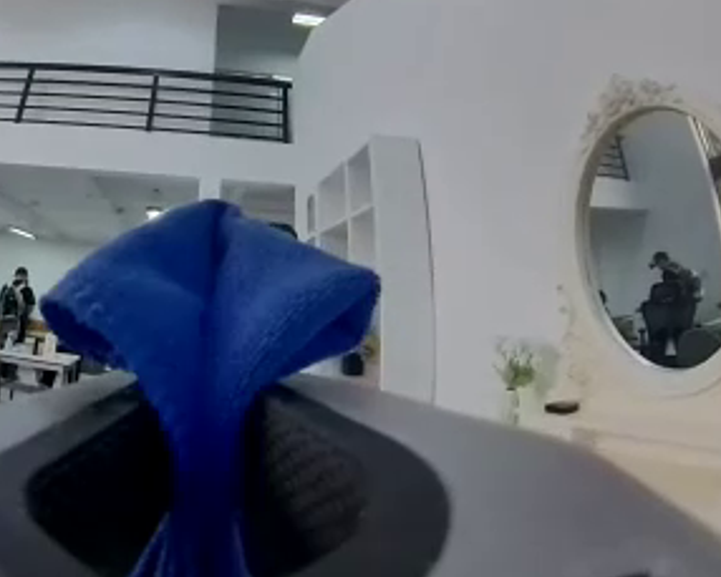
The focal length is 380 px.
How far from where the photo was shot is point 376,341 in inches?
87.29

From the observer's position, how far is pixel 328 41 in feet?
9.29

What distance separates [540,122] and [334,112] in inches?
80.64

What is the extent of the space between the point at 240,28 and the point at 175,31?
3.115 feet

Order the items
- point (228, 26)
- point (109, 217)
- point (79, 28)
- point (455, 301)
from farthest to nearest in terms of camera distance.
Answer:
point (109, 217)
point (228, 26)
point (79, 28)
point (455, 301)

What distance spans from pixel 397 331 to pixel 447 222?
0.49m

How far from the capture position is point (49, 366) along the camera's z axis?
9.124 ft

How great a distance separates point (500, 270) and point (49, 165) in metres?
3.96

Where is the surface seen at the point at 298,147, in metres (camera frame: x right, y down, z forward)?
(-0.578, -1.445, 3.772)

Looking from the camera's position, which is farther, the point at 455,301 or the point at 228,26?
the point at 228,26

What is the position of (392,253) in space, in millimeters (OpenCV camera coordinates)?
(138, -149, 1735)

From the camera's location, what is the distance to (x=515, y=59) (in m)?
1.21

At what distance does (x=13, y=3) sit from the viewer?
8.123ft

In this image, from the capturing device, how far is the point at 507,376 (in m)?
1.23

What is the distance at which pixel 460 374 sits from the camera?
160.8 cm

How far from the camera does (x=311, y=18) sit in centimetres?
433.2

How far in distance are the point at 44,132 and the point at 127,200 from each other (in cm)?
182.4

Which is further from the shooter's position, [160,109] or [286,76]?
[286,76]

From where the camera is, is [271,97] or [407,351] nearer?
[407,351]

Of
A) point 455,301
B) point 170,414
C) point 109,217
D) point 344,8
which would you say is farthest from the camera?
point 109,217

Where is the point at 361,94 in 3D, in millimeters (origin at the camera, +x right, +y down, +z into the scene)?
(78, -1257, 2384)

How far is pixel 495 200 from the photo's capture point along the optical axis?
1407 mm

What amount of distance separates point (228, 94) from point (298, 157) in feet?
3.89
